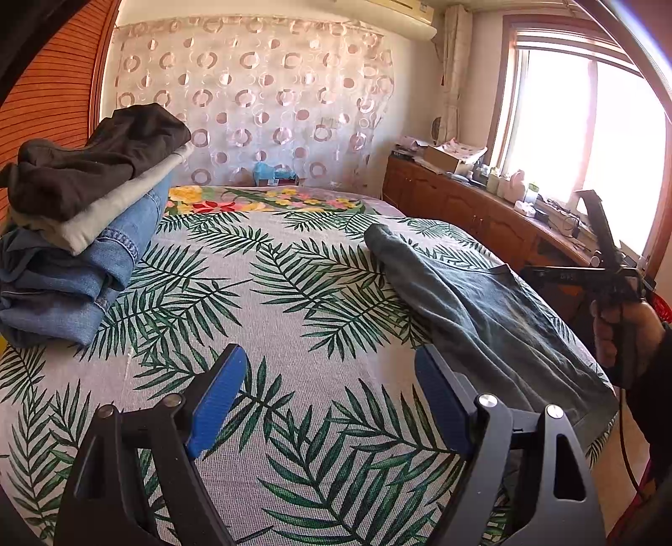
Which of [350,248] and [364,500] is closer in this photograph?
[364,500]

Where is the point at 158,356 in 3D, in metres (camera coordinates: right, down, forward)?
(-0.117, 0.050, 0.144)

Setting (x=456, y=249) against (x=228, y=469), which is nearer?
(x=228, y=469)

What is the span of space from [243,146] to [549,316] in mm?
1997

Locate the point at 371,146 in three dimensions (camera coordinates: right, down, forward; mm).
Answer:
(338, -1119, 1917)

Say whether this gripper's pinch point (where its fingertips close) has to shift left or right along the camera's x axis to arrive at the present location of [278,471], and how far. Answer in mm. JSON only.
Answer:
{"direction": "left", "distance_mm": 26}

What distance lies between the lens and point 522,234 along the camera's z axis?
1037mm

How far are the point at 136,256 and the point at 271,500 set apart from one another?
19.4 cm

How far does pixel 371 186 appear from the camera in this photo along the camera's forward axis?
2136 mm

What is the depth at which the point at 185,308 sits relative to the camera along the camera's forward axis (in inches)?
7.31

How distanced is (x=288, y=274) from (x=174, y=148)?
19.7 cm

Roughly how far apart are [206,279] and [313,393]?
0.468ft

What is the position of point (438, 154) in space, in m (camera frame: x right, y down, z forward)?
(0.778, -0.924, 1.592)

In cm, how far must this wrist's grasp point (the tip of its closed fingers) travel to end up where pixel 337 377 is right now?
4.1

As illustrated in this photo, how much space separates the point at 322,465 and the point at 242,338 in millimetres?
102

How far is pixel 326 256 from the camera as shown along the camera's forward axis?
283mm

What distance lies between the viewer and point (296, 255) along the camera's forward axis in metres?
0.273

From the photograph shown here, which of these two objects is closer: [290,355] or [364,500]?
[364,500]

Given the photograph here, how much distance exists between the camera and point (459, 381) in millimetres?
80

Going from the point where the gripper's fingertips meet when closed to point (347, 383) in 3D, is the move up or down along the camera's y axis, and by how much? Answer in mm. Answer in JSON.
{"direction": "down", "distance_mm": 30}

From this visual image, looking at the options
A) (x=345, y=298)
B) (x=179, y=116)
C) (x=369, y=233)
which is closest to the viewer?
(x=345, y=298)

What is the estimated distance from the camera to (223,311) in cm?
19.2

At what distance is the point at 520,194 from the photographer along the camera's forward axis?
119.0cm

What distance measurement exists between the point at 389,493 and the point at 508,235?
1.410 m

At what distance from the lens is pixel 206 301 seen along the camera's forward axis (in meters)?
0.196

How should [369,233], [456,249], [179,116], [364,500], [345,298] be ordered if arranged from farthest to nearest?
[179,116]
[456,249]
[369,233]
[345,298]
[364,500]

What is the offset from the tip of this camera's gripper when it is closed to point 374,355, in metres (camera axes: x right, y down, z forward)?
(0.033, 0.018, 0.050)
